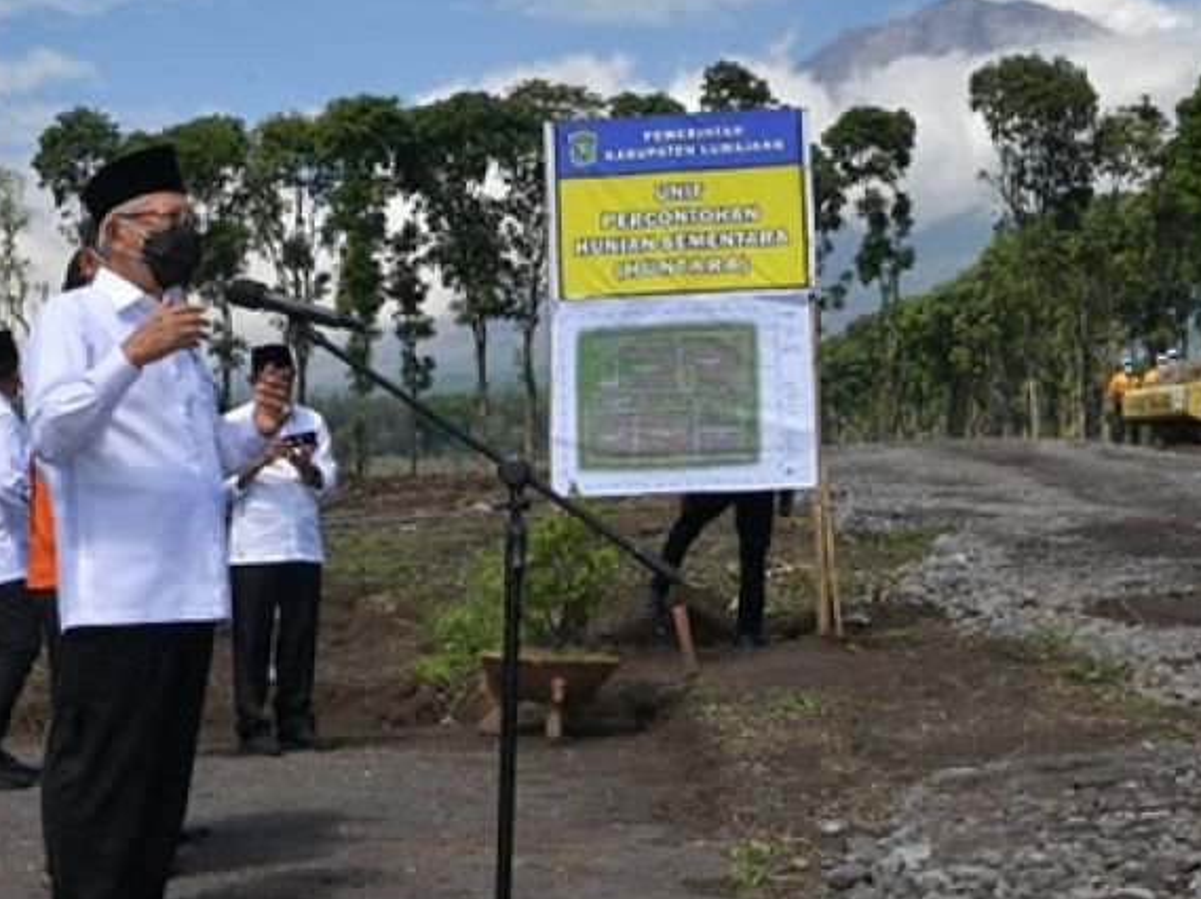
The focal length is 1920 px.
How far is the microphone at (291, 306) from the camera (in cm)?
411.7
